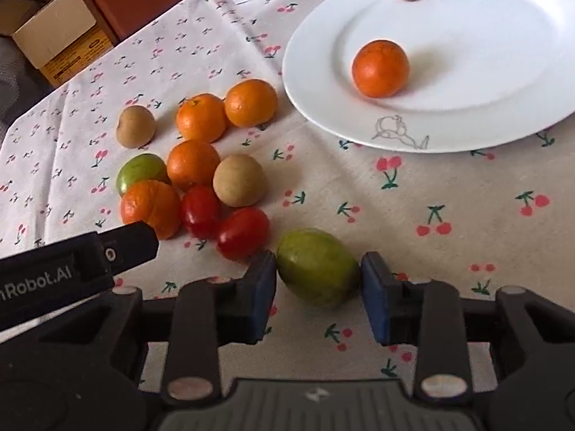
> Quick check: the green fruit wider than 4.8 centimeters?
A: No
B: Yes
A
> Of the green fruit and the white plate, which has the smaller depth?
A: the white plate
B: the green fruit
B
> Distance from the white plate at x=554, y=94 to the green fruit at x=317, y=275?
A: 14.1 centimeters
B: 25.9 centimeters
A
